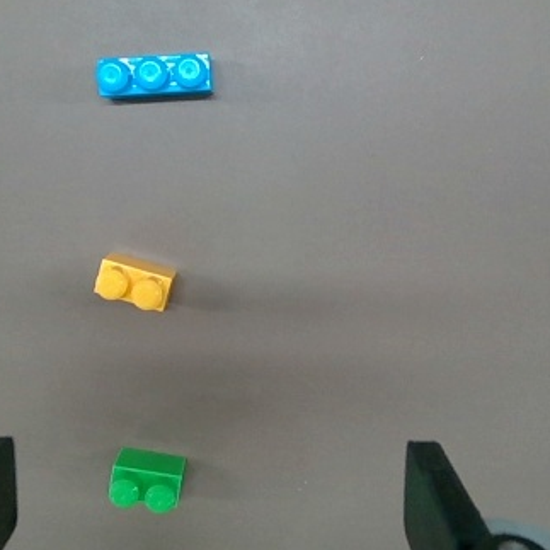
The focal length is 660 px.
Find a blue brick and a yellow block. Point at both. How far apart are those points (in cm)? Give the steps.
Blue brick: pixel (123, 77), depth ≈ 53.8 cm
Yellow block: pixel (126, 278), depth ≈ 56.3 cm
Difference in the image plane ≈ 16.6 cm
Depth difference = 56.3 - 53.8 = 2.5 cm
Straight-line distance = √(difference in the image plane² + depth difference²) = √(16.6² + 2.5²) = 16.8 cm
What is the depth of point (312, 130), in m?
0.595
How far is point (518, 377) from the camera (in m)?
0.621
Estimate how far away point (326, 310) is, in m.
0.612
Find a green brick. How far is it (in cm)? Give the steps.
Pixel: (145, 477)
Edge pixels: (111, 474), (181, 487)
Apparent size = √((181 - 111)² + (487 - 474)²) = 71 px
Physical size ≈ 6.3 cm
Distance = focal length · physical size / apparent size = 660 · 6.3 / 71 = 58.6 cm
